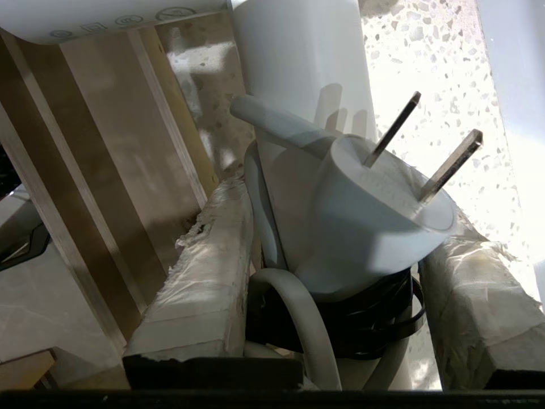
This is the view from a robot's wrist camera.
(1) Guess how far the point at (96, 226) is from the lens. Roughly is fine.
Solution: About 25 in from the camera.
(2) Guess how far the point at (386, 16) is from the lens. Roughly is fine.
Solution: About 6 in from the camera.
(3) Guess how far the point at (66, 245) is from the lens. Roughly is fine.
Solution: About 23 in from the camera.
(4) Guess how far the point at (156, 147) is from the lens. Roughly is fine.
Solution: About 28 in from the camera.
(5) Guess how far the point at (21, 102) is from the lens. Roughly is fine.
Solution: About 22 in from the camera.
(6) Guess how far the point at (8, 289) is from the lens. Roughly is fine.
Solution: About 40 in from the camera.
